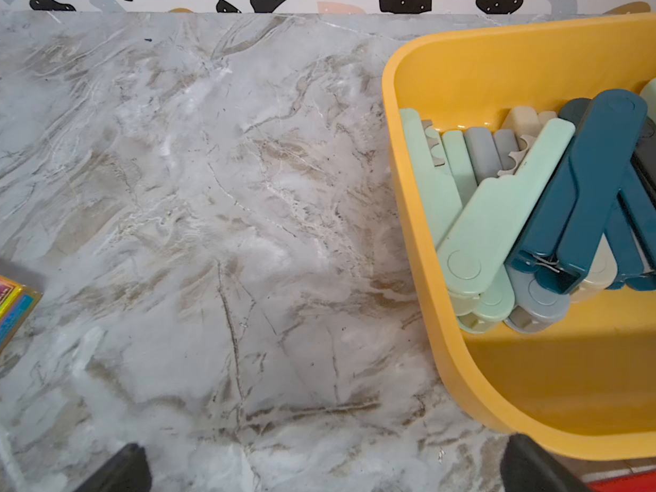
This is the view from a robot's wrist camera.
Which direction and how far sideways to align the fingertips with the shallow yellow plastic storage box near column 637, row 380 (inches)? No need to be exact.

7 inches to the right

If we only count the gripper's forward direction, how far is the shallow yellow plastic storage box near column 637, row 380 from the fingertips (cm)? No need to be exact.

about 9 centimetres

